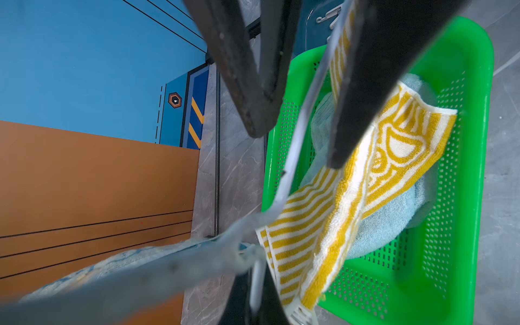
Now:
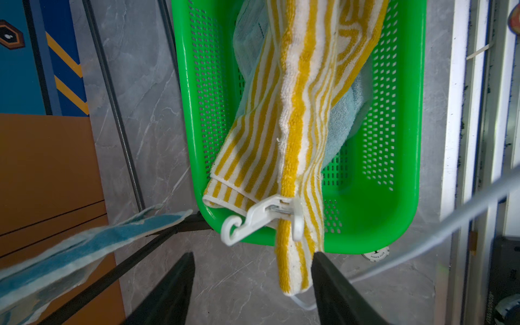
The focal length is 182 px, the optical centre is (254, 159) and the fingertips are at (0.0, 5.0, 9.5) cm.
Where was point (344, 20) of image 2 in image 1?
[409, 130]
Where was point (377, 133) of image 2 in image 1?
[437, 234]
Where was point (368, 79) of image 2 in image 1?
[432, 182]
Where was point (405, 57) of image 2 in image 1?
[463, 178]
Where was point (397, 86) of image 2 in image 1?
[455, 200]
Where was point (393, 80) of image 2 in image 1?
[452, 193]
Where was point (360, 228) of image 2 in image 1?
[406, 322]
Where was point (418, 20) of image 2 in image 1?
[477, 144]
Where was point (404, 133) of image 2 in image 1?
[458, 247]
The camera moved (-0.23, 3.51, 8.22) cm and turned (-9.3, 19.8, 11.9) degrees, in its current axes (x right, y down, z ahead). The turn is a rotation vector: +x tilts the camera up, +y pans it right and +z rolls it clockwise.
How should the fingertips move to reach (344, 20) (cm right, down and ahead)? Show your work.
Match in image 1: (409, 130)
Lens distortion: small, but non-square pixels can throw off triangulation
Depth by eye ≈ 21.4 cm
Right of the camera ≈ 10.6 cm
Down from the camera ≈ -15.4 cm
Offset = (right, down, depth) − fingertips = (10.6, -15.4, 21.4) − (0.0, 5.0, 9.5) = (10.6, -20.4, 11.9) cm
Would the fingertips close on that exact spot? no
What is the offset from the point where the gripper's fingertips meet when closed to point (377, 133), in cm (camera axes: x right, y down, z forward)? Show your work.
Match in image 1: (437, 234)
Lens distortion: small
Without the rotation = (437, 234) rotated by (9.3, -19.8, -11.9) degrees = (342, 165)
Disparity in x = 342 − 377 = -35 px
Pixels from centre = 342 − 254 = 88 px
Depth = (focal length × move right − pixels from centre × move ahead) ÷ disparity = (182 × (-0.23) − 88 × 8.22) ÷ (-35) = (-41.86 − 723.36) ÷ (-35) = -765.22 ÷ (-35) = 21.9 cm
Right of the camera ≈ 14.7 cm
Down from the camera ≈ -3.0 cm
Offset = (right, down, depth) − fingertips = (14.7, -3.0, 21.9) − (0.0, 5.0, 9.5) = (14.7, -8.0, 12.4) cm
Would the fingertips close on that exact spot? no
